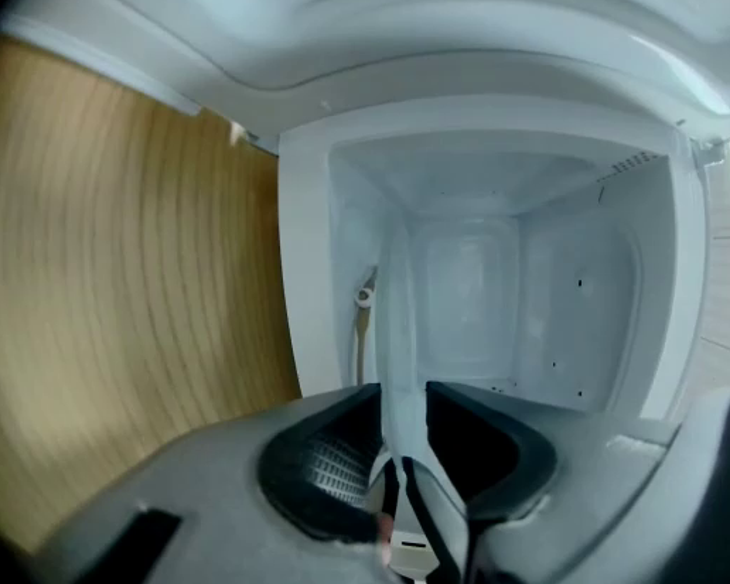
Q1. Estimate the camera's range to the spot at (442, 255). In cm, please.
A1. 31.4 cm from the camera.

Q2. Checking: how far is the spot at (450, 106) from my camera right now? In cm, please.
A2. 6.6 cm, roughly.

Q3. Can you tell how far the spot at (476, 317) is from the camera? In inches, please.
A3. That's 12.4 in.

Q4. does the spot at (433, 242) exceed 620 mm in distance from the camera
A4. Nope

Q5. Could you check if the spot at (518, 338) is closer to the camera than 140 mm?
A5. Nope

